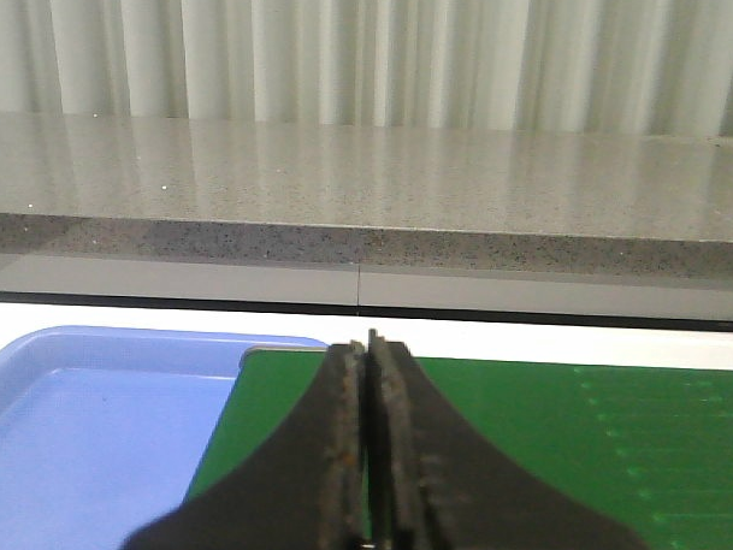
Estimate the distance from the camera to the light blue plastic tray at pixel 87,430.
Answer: 0.421 metres
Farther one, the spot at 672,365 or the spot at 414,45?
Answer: the spot at 414,45
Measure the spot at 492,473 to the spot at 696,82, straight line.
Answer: 1.165 metres
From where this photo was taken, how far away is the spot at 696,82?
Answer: 1.026 metres
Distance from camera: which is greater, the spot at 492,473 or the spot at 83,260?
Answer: the spot at 83,260
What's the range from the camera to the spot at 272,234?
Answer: 0.567 metres
